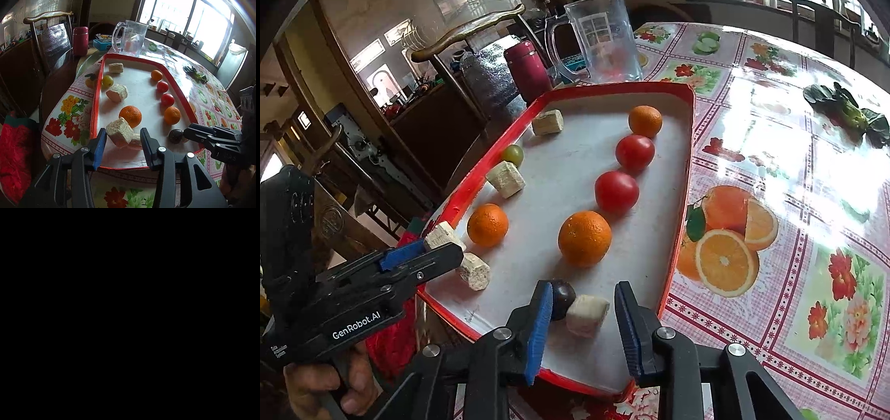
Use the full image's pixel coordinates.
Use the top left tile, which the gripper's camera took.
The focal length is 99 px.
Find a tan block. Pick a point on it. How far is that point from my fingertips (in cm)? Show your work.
Where the fingertips would meet: pixel (122, 130), depth ≈ 13.1 cm
Tan block: pixel (120, 134), depth ≈ 10.7 cm
Ahead = object depth - fingertip depth = 10.7 - 13.1 = -2.4 cm
Right of the fingertips ≈ -0.3 cm
Down from the fingertips ≈ -0.2 cm
Straight-line distance = √(ahead² + right² + down²) = √((-2.4)² + (-0.3)² + (-0.2)²) = 2.4 cm
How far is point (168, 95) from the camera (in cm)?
20.3
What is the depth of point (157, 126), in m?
0.178
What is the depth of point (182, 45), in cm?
115.9
